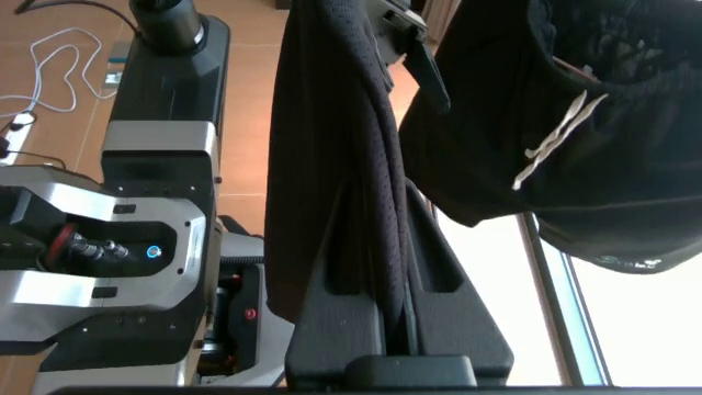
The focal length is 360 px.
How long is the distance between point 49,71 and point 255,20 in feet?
3.15

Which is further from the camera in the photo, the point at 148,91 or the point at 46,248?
the point at 148,91

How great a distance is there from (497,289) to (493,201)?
2.331 ft

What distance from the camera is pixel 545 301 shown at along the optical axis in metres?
1.21

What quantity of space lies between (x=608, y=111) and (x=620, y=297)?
1.07 metres

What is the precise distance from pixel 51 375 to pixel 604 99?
644 millimetres

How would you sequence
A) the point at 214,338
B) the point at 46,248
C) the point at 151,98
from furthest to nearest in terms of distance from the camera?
the point at 214,338 → the point at 151,98 → the point at 46,248

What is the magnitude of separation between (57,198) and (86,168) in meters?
1.19

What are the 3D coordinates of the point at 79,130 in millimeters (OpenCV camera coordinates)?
(-1115, -290, 1437)

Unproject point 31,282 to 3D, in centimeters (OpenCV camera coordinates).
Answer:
(-33.2, 8.6, 36.2)

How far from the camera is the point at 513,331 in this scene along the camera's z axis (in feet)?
3.80

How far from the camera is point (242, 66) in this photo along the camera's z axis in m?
1.67

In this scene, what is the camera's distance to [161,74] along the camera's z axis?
52.2 cm

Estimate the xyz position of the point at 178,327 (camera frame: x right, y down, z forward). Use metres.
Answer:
(-0.199, 0.148, 0.407)

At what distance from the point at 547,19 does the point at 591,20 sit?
4.5cm

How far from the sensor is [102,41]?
5.420ft

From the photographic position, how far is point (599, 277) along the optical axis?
3.916 ft

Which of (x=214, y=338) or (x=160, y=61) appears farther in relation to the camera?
(x=214, y=338)

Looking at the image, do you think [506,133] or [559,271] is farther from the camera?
[559,271]

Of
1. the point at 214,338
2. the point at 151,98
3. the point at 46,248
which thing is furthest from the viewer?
the point at 214,338

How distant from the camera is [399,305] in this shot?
0.09 m

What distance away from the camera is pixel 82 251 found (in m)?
0.40

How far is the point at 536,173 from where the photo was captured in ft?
1.71
